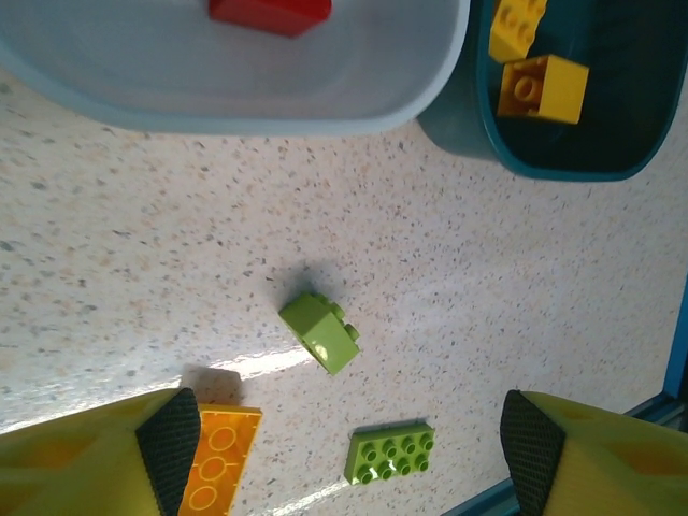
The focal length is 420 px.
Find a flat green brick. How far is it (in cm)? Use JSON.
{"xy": [388, 454], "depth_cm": 27.5}
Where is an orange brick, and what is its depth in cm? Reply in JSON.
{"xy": [220, 462], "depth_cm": 20.4}
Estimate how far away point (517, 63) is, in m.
0.246
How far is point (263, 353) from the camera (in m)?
0.225
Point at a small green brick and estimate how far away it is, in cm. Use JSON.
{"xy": [320, 333], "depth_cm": 20.3}
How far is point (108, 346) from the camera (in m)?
0.187
